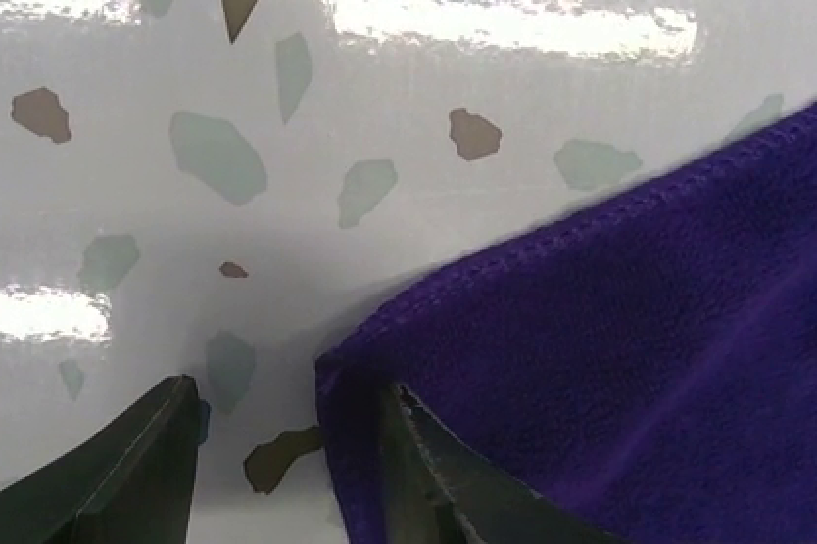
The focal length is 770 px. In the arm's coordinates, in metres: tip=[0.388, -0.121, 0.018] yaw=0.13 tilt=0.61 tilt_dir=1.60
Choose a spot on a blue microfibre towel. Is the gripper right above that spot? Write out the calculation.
Blue microfibre towel: pixel (700, 359)
Spot straight below the gripper: (285, 384)
Gap right in the image ≈ 0.085 m
Gap up in the image ≈ 0.005 m
Image right, in the arm's axes = (cos(yaw), sin(yaw)) = (cos(0.13), sin(0.13)) = (0.992, 0.130)
Image up, in the arm's axes = (-sin(yaw), cos(yaw)) = (-0.130, 0.992)
Move = gap right × image right + gap up × image up = 0.085 × (0.992, 0.130) + 0.005 × (-0.130, 0.992) = (0.084, 0.016) m
New position = tip + move = (0.388, -0.121) + (0.084, 0.016) = (0.472, -0.105) m
Length of the move = √(0.084² + 0.016²) = 0.086 m
Lined up (within 0.02 m)? 0.086 ≥ 0.02, so no
